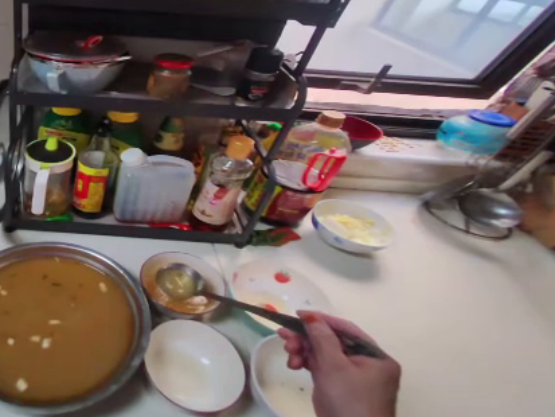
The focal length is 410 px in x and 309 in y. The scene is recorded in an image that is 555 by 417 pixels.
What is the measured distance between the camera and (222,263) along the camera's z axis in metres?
0.772

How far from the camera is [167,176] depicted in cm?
67.6

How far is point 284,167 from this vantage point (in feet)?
2.690

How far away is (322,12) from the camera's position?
21.59 inches

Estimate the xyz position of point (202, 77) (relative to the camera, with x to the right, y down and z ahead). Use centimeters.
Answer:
(-9.7, -26.9, 66.1)

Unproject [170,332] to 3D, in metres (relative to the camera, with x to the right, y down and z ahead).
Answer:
(-0.137, 0.211, 0.603)

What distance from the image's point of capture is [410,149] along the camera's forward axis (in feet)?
3.659

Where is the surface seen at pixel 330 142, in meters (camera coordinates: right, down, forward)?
(0.093, -0.154, 0.848)

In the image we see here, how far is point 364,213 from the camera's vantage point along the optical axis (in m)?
0.933

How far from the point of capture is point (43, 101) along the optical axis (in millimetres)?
518

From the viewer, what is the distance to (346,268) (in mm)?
863

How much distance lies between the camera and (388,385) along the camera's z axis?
46.0 cm

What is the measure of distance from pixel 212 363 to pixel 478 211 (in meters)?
0.610
